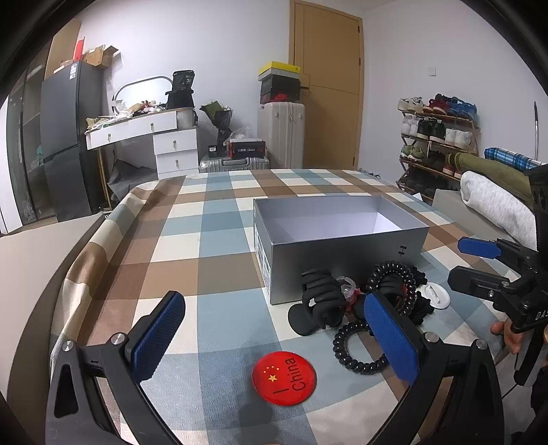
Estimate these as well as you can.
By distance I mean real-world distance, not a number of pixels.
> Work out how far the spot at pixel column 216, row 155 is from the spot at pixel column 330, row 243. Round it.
Around 1.4 m.
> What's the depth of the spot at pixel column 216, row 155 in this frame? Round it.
I'd estimate 1.3 m.
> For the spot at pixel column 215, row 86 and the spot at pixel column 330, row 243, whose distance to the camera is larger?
I'd go with the spot at pixel column 215, row 86.
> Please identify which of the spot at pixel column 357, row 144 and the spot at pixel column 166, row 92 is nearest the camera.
The spot at pixel column 166, row 92, by the look of it.
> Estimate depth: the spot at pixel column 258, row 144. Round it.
1.3 m or so.
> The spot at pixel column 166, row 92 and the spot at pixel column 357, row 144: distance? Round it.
Just about 2.0 m.
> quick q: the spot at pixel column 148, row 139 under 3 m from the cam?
yes
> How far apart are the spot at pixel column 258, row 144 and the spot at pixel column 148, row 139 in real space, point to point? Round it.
I'd say 1.2 m.
